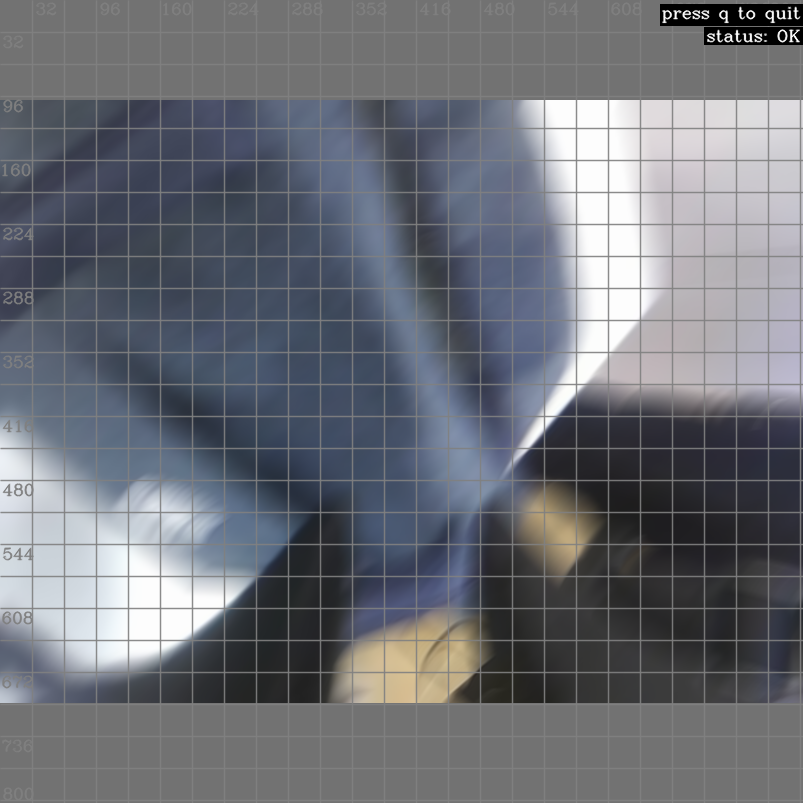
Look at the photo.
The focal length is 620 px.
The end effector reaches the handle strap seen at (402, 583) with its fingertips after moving 0.1 inches left, 0.4 inches down and 0.3 inches forward.
